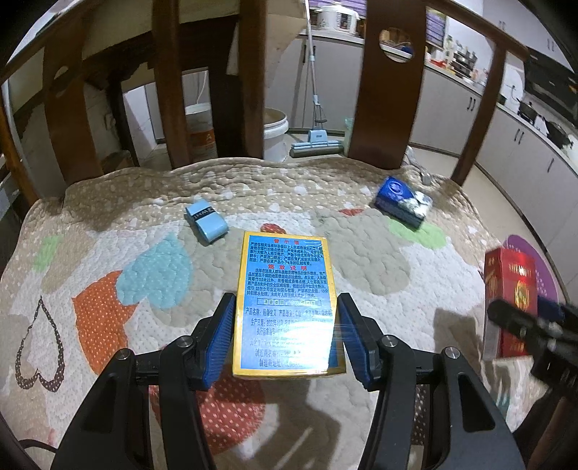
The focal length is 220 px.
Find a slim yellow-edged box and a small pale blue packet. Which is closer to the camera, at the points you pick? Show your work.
Slim yellow-edged box: at (285, 300), depth ≈ 11.1 cm
Small pale blue packet: at (207, 221), depth ≈ 22.4 cm
Comparison: 11.1 < 22.4
Closer to the camera: slim yellow-edged box
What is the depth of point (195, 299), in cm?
17.3
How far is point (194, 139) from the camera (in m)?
1.097
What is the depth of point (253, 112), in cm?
23.4
